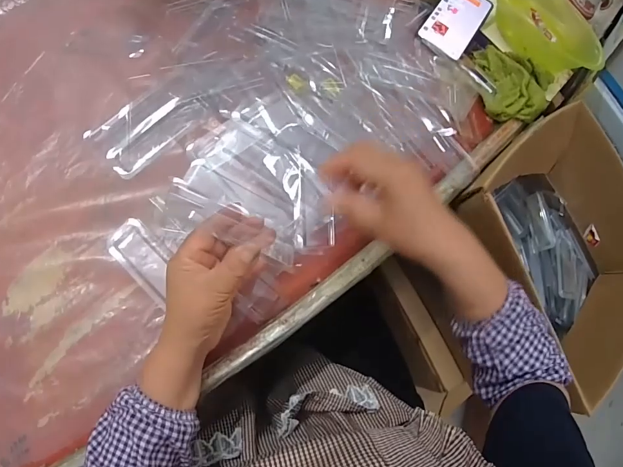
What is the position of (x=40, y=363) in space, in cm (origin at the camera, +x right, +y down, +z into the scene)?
(-29.4, 14.5, 34.4)

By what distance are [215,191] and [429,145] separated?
257 mm

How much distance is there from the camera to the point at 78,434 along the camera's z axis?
332 millimetres

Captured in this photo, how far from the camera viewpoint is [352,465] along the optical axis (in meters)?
0.258

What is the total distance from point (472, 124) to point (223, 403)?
1.663ft

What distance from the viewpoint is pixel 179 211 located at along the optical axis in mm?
404

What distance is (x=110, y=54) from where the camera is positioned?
452 millimetres

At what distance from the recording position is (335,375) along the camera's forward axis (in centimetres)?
47.6

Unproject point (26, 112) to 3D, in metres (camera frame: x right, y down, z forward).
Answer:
(-0.374, -0.180, 0.421)

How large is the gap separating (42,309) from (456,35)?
2.247ft

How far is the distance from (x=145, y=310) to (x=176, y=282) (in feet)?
0.336

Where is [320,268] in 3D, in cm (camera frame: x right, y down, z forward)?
(1.0, 3.6, 41.5)

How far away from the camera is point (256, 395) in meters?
0.505

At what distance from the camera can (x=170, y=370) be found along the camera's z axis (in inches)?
11.90

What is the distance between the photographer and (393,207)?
297 mm

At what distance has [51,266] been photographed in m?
0.376
